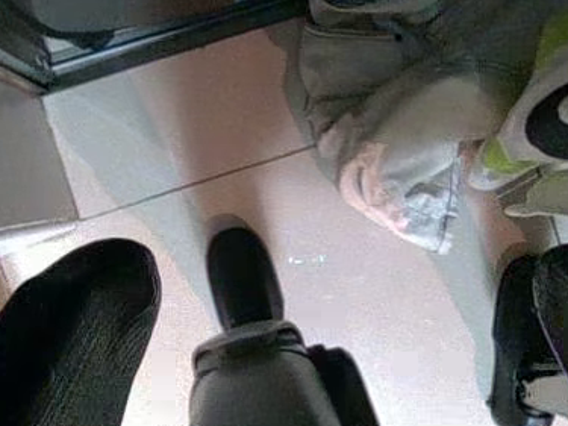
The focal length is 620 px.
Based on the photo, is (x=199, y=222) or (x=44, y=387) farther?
(x=199, y=222)

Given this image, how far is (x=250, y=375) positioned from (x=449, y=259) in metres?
0.410

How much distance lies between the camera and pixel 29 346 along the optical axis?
2.69 inches

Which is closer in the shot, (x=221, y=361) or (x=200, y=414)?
(x=200, y=414)

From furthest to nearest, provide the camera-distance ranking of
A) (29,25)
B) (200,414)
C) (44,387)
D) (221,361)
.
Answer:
(29,25) → (221,361) → (200,414) → (44,387)

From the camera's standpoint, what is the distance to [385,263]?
0.644 m

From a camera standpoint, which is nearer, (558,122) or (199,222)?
(558,122)

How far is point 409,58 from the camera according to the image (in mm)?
593

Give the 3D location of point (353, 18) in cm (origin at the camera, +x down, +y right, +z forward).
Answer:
(-18.7, 6.8, 59.2)

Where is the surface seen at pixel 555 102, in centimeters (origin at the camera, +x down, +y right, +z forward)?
(-7.0, 17.2, 38.5)

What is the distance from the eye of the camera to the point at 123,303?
0.298 ft

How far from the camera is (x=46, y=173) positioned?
56.6 centimetres

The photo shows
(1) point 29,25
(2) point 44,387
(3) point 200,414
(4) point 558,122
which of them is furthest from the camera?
(1) point 29,25

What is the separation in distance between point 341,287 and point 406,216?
107mm

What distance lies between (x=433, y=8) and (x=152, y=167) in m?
0.317

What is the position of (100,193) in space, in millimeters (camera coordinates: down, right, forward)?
(-19, -183, 626)

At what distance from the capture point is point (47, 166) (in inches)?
22.73

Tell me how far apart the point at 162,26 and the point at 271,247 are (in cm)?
24.8

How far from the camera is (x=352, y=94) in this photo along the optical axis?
0.596 m

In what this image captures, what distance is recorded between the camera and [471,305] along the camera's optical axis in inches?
25.80

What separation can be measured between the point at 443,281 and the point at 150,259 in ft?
1.907

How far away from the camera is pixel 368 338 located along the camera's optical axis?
652 millimetres

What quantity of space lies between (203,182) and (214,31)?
153 millimetres
